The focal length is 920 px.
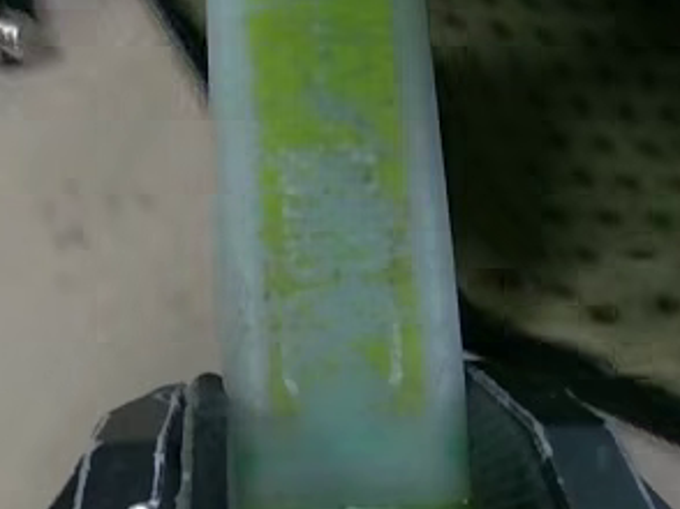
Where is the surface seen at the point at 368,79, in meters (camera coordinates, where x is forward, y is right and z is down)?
(0.100, 0.003, -0.019)

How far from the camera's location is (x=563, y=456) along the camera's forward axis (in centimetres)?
7.3

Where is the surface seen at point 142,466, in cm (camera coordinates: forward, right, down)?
(7.3, -1.6, 1.8)

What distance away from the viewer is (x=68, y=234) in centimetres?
19.2

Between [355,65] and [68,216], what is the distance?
0.363 ft

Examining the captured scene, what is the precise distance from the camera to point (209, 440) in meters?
0.080

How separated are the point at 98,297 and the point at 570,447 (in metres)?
0.133

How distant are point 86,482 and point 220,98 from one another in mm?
48

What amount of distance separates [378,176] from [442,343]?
0.019 m

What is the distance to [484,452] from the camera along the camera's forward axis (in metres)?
0.085

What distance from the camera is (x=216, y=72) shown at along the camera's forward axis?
10.3cm

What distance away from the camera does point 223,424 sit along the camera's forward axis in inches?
3.28

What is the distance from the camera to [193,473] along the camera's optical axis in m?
0.074

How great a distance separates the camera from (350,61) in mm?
100

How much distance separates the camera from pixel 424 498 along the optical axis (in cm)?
8.6

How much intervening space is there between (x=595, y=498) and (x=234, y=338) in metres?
0.039

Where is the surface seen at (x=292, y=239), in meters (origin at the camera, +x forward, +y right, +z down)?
(0.094, -0.005, -0.001)
